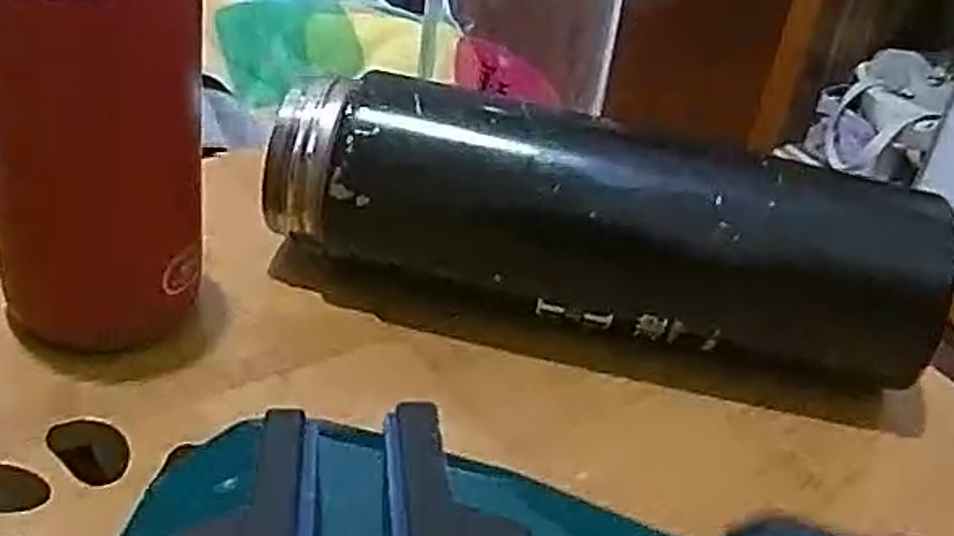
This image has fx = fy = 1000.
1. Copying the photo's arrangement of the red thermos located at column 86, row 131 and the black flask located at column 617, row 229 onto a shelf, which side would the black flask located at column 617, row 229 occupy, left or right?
right
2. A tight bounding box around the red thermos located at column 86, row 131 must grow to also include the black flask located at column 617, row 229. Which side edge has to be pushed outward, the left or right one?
right
